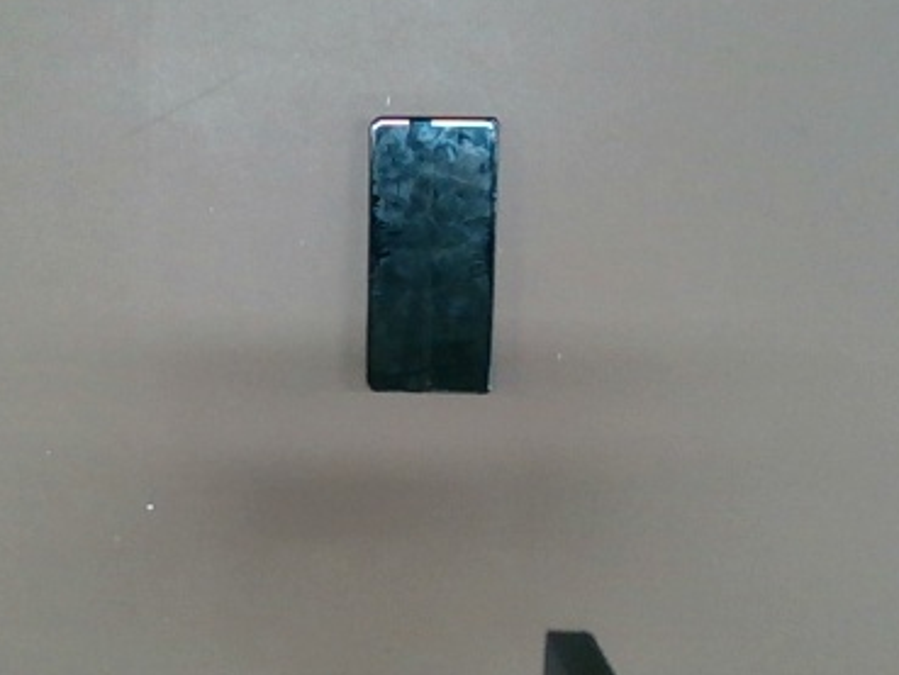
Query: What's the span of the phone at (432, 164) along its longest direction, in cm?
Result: 15.6 centimetres
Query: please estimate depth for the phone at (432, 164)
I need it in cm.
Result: 53.1 centimetres
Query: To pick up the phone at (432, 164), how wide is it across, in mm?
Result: 70 millimetres
